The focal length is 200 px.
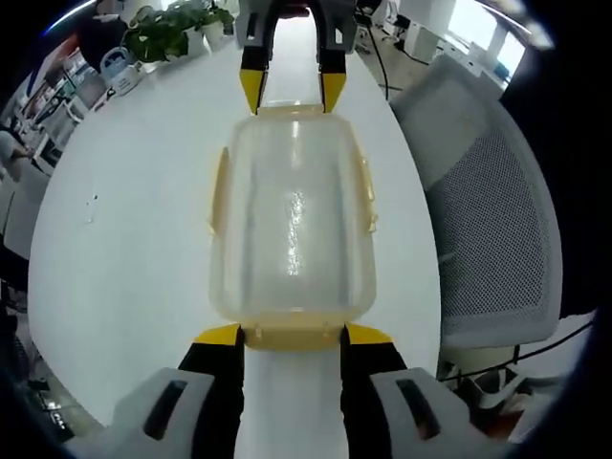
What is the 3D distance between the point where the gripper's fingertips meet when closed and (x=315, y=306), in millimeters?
62

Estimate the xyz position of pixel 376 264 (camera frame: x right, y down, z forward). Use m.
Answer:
(0.084, 0.037, 0.219)

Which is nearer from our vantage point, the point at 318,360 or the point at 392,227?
the point at 318,360

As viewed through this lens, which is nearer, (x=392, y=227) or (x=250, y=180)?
(x=250, y=180)

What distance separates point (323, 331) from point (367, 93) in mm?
429

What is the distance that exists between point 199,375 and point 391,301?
0.677 ft

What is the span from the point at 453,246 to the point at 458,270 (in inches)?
1.39

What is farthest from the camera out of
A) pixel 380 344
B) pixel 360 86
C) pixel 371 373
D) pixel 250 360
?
pixel 360 86

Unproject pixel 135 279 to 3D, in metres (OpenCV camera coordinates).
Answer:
(-0.240, 0.068, 0.210)

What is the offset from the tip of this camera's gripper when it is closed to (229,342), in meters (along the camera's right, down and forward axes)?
(-0.034, 0.005, -0.039)

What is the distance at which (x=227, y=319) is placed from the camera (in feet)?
0.64

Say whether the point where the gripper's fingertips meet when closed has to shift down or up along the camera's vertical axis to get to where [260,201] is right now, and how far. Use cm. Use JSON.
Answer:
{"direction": "up", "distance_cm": 8.2}

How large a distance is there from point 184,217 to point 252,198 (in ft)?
0.38

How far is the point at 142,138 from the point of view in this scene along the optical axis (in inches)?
11.98

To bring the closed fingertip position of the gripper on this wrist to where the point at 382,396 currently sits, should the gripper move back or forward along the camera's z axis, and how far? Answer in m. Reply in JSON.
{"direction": "back", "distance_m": 0.078}

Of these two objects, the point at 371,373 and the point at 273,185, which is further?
the point at 273,185

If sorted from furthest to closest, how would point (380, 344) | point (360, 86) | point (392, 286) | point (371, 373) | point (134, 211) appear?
point (360, 86) → point (134, 211) → point (392, 286) → point (380, 344) → point (371, 373)

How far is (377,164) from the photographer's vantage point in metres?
0.27

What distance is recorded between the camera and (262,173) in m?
0.21

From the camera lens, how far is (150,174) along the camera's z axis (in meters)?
0.27

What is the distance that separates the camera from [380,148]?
0.28 metres

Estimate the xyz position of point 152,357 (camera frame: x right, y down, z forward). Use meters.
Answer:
(-0.203, 0.169, 0.175)

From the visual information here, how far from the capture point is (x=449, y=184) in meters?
0.25

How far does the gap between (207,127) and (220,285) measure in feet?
0.90

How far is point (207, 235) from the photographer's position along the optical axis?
0.23 m

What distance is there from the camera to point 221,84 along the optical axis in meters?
0.35

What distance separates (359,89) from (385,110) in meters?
0.08
